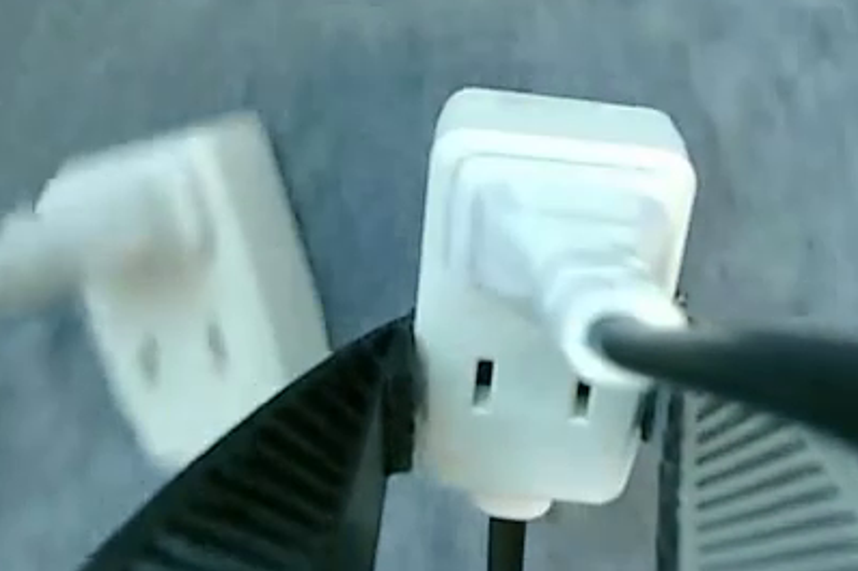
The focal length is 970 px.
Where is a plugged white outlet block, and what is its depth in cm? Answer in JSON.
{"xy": [544, 182], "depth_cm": 11.2}
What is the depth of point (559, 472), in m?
0.13
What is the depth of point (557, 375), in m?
0.12
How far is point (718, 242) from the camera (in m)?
0.16
